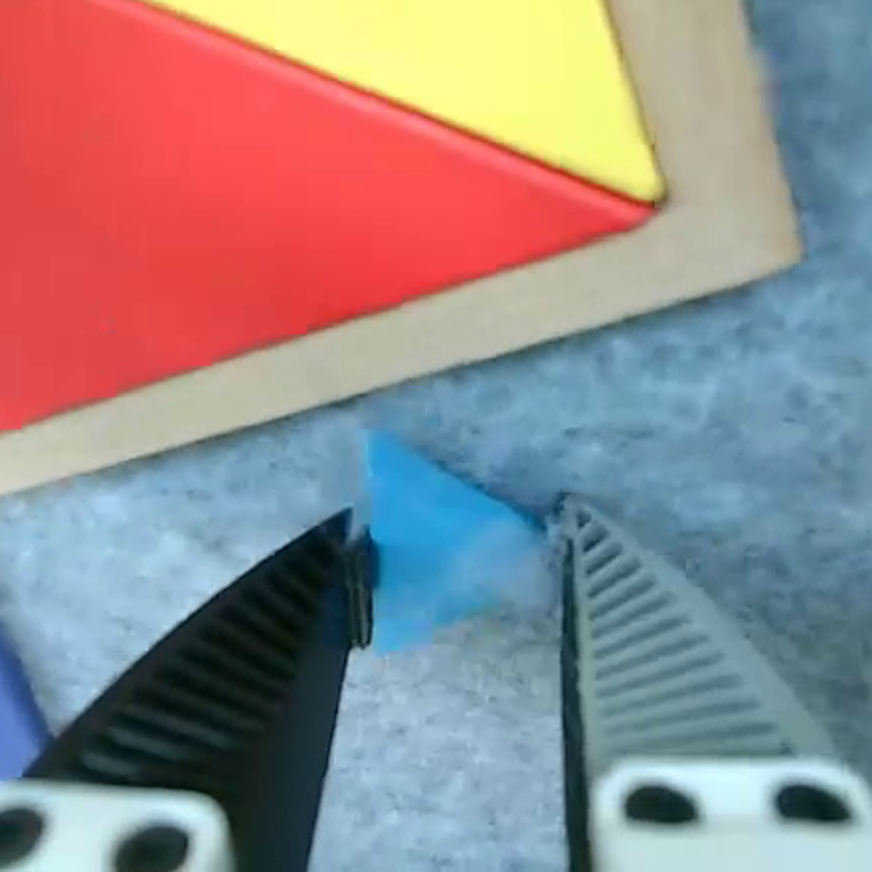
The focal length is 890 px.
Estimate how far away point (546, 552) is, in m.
0.12
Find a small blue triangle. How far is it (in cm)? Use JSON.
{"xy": [453, 546], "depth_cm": 11.9}
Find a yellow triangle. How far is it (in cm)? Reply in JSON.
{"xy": [475, 22], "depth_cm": 7.4}
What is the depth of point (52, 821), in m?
0.07
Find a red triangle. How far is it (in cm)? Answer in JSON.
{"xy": [149, 200], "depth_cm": 9.0}
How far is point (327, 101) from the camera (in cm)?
8.1
